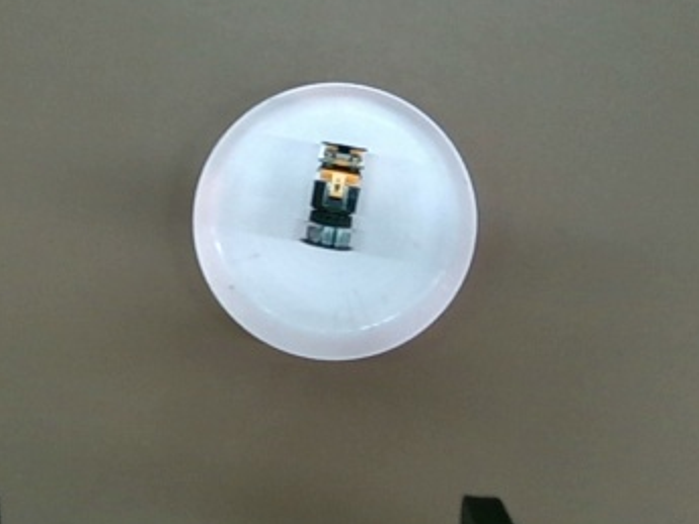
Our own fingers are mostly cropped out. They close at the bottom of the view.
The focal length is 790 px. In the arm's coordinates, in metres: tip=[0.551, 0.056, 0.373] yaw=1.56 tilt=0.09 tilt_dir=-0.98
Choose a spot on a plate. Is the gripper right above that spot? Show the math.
Plate: at (254, 272)
Going straight down, the gripper lands at: (307, 232)
Gap right in the picture ≈ -0.037 m
Gap up in the picture ≈ -0.032 m
Picture right, in the arm's axes = (cos(yaw), sin(yaw)) = (cos(1.56), sin(1.56)) = (0.011, 1.000)
Picture up, in the arm's axes = (-sin(yaw), cos(yaw)) = (-1.000, 0.011)
Move = gap right × picture right + gap up × picture up = -0.037 × (0.011, 1.000) + (-0.032) × (-1.000, 0.011) = (0.032, -0.037) m
New position = tip + move = (0.551, 0.056) + (0.032, -0.037) = (0.583, 0.019) m
Distance to move = √(0.032² + (-0.037)²) = 0.049 m
Lined up (within 0.02 m)? 0.049 ≥ 0.02, so no
